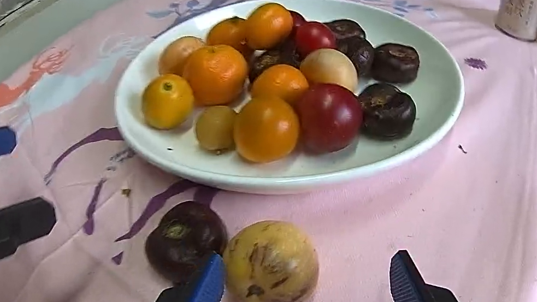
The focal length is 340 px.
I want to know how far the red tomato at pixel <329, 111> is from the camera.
180 mm

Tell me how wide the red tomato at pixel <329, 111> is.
35 mm

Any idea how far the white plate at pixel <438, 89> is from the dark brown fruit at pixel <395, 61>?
40 mm

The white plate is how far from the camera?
224 mm

